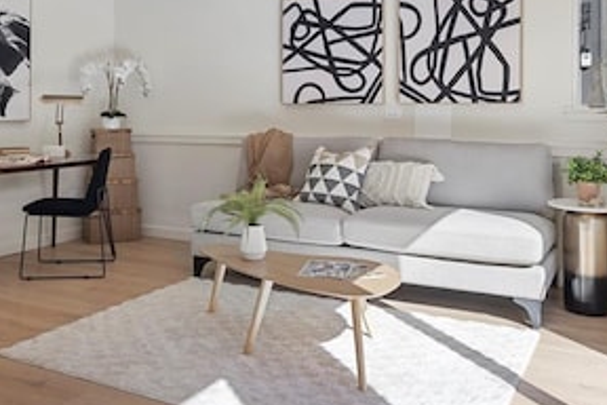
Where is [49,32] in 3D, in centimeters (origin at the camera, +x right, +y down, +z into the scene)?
(-198, -132, 522)

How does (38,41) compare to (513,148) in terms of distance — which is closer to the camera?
(513,148)

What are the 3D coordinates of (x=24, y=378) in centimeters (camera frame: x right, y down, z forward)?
(-114, 71, 288)

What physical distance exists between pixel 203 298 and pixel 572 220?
6.81 feet

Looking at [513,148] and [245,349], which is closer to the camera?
[245,349]

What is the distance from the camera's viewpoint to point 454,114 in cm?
472

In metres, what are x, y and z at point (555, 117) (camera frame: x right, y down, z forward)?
(1.57, -0.55, 4.43)

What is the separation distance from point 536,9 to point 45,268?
3.67 m

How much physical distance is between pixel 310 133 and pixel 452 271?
5.97 ft

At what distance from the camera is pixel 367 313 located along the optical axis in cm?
384

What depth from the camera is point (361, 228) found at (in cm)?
403

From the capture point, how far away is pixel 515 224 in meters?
3.77

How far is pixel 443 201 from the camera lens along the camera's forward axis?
445cm

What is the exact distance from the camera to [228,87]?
5.49 meters

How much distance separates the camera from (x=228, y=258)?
3.42 meters

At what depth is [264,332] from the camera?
11.4 ft

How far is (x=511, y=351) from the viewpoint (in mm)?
3298

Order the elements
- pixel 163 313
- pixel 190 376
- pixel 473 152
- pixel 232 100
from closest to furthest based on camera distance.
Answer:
pixel 190 376 → pixel 163 313 → pixel 473 152 → pixel 232 100

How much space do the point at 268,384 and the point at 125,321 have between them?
1.08 metres

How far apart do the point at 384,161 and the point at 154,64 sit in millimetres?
2295

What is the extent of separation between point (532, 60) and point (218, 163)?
2494mm

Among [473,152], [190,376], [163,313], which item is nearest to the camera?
[190,376]

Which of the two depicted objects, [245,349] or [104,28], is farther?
[104,28]
